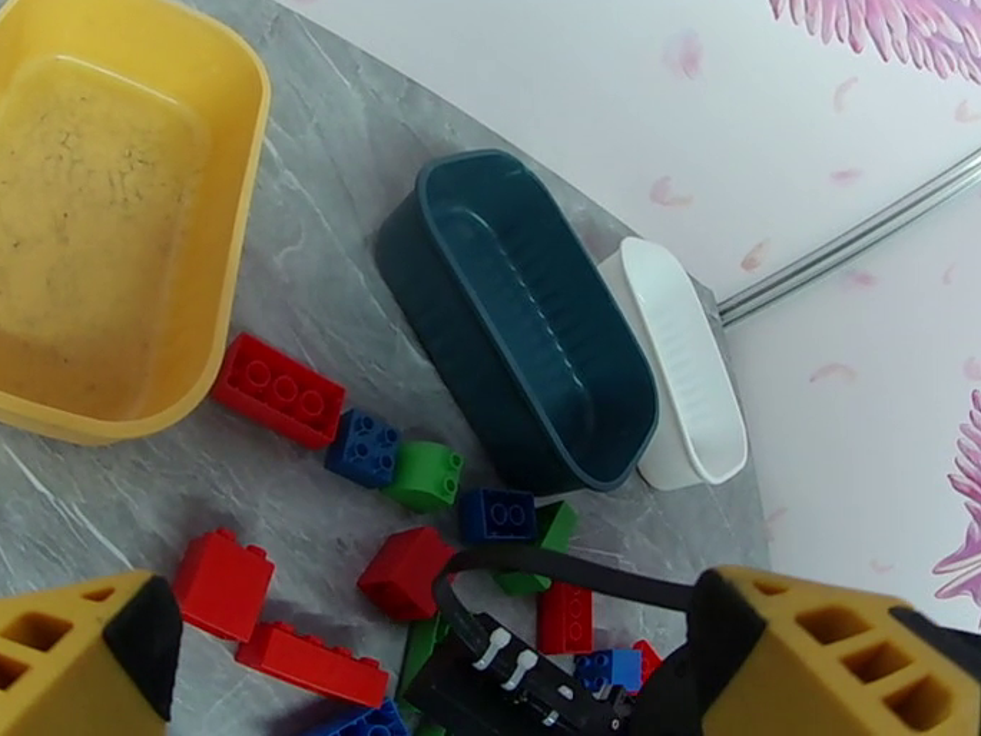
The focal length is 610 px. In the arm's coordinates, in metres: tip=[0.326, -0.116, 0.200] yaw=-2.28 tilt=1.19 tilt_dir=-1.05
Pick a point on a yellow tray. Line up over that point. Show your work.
Yellow tray: at (247, 123)
Where the gripper would land: (151, 615)
Gap right in the image ~ -0.017 m (measured parallel to the ground, though from here the point appears right of the landing spot)
Gap up in the image ~ 0.245 m
Image right, in the arm's axes = (cos(yaw), sin(yaw)) = (cos(-2.28), sin(-2.28)) = (-0.651, -0.759)
Image up, in the arm's axes = (-sin(yaw), cos(yaw)) = (0.759, -0.651)
Move = gap right * image right + gap up * image up = -0.017 * (-0.651, -0.759) + 0.245 * (0.759, -0.651) = (0.197, -0.147) m
Target = tip + move = (0.326, -0.116) + (0.197, -0.147) = (0.523, -0.263) m
Distance to move = sqrt(0.197**2 + (-0.147)**2) = 0.246 m
Already lined up (within 0.02 m)? 0.246 >= 0.02, so no
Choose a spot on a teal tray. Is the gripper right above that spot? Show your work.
Teal tray: at (511, 310)
Where the gripper would land: (151, 615)
Gap right in the image ~ 0.234 m
Gap up in the image ~ 0.256 m
Image right, in the arm's axes = (cos(yaw), sin(yaw)) = (cos(-2.28), sin(-2.28)) = (-0.651, -0.759)
Image up, in the arm's axes = (-sin(yaw), cos(yaw)) = (0.759, -0.651)
Move = gap right * image right + gap up * image up = 0.234 * (-0.651, -0.759) + 0.256 * (0.759, -0.651) = (0.042, -0.344) m
Target = tip + move = (0.326, -0.116) + (0.042, -0.344) = (0.368, -0.460) m
Distance to move = sqrt(0.042**2 + (-0.344)**2) = 0.347 m
Lined up (within 0.02 m)? 0.347 >= 0.02, so no
